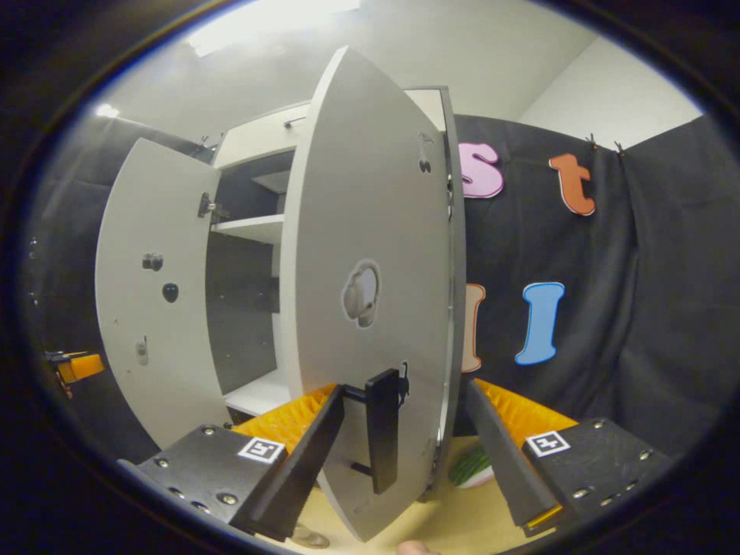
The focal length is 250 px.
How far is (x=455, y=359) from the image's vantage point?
32.0cm

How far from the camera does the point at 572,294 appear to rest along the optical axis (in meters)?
0.61

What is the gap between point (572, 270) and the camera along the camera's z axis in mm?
605

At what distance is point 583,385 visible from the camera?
1.943 ft

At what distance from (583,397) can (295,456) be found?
1104 millimetres

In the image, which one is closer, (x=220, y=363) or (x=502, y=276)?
(x=220, y=363)

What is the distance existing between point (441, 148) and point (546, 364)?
2.660ft

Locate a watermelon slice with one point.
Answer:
[472, 466]

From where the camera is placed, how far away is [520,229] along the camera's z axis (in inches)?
25.26

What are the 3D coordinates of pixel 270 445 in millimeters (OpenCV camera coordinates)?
(-41, 72, 69)

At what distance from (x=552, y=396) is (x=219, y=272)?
3.754 ft

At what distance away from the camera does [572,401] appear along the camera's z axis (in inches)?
23.82

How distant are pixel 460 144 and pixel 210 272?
832mm

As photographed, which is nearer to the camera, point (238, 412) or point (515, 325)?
point (238, 412)

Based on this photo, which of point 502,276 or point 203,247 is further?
point 502,276

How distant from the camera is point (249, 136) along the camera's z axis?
1.427 ft

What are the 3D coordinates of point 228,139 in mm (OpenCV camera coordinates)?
(-363, -383, 448)

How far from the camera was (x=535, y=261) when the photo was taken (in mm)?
637
